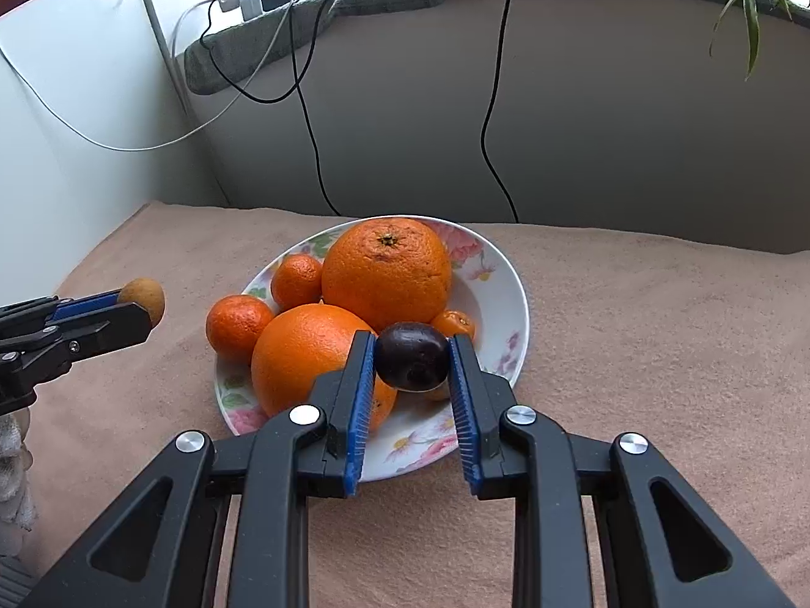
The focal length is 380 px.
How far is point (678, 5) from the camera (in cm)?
21.9
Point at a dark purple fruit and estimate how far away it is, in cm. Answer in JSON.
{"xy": [409, 352], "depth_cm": 11.4}
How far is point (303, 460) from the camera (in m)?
0.07
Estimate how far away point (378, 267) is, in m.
0.19
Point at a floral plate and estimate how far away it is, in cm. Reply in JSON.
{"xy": [416, 434], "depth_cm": 15.4}
